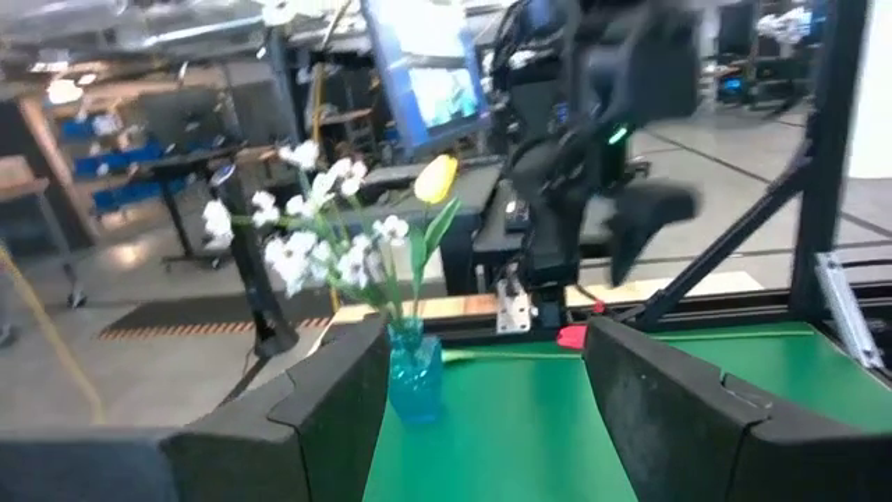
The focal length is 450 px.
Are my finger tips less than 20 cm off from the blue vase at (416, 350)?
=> No
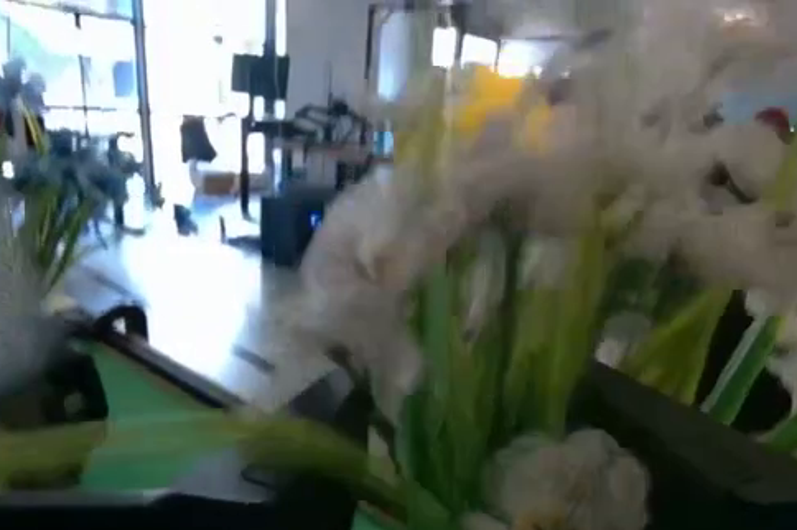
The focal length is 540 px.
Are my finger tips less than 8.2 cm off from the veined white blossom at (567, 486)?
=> Yes
